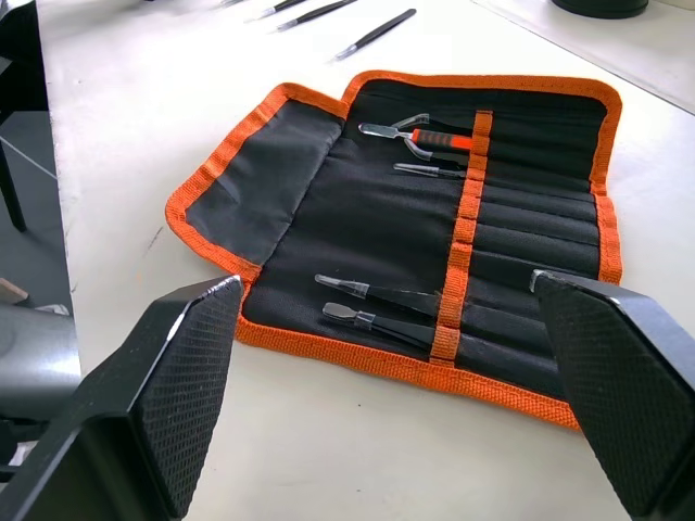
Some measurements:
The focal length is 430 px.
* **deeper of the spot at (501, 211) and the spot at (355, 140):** the spot at (355, 140)
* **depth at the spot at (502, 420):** 14.9 cm
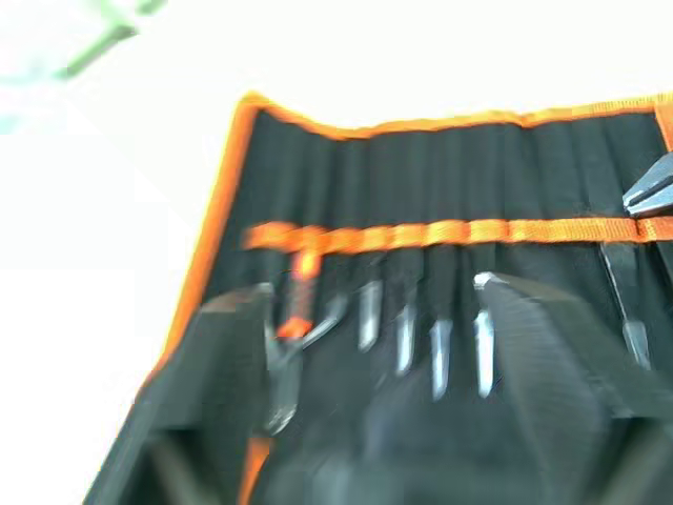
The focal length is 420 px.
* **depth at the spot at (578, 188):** 16.8 cm
